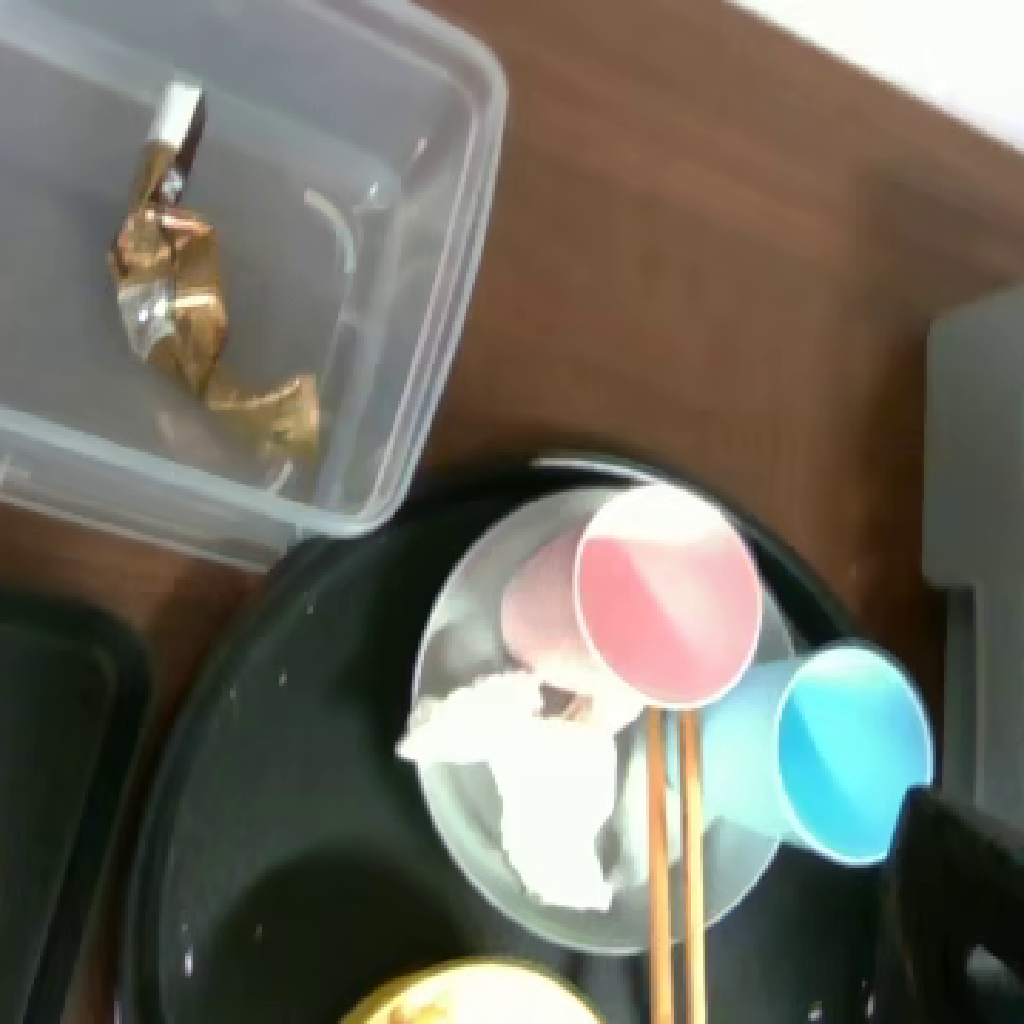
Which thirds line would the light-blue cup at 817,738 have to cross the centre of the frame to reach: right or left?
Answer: left
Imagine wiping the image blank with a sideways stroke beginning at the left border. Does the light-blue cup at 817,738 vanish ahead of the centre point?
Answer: no
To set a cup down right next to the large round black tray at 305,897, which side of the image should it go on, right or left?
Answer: left
